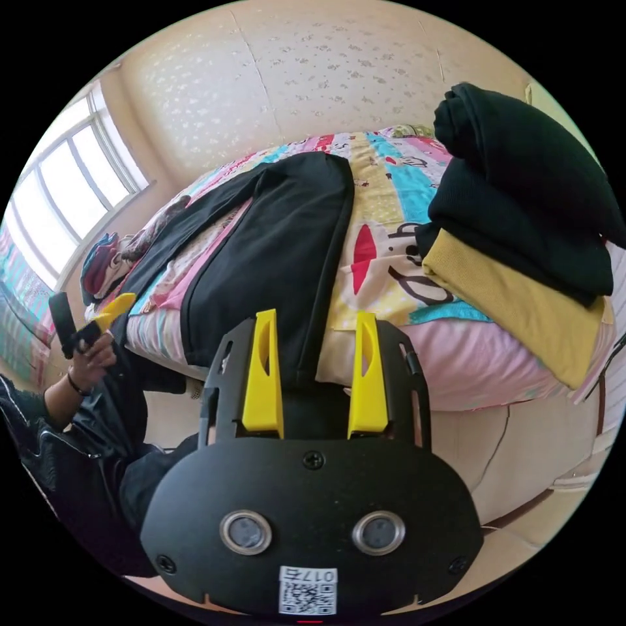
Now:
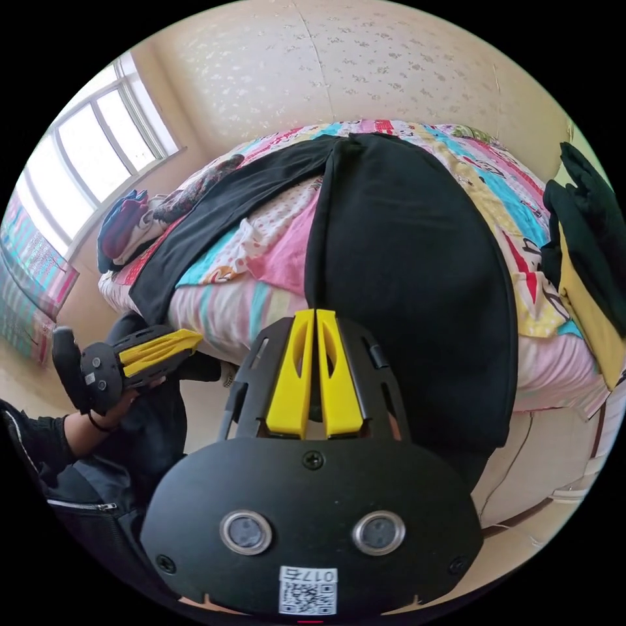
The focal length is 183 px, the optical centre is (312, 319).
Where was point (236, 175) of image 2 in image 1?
[180, 217]
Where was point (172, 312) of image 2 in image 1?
[128, 335]
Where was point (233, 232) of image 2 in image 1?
[162, 273]
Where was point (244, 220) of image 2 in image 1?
[169, 263]
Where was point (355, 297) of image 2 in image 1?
[195, 315]
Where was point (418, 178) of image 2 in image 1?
[300, 196]
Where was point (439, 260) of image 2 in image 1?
[256, 276]
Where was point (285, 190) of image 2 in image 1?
[202, 231]
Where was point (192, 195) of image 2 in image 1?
[148, 238]
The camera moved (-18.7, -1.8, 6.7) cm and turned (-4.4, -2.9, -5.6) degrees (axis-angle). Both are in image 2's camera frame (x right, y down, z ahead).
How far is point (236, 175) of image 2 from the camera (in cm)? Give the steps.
Match in image 1: (180, 217)
Lens distortion: too large to triangulate
Estimated depth ≈ 42.6 cm
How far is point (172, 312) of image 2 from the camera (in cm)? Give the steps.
Match in image 1: (128, 335)
Lens distortion: too large to triangulate
Estimated depth ≈ 25.3 cm
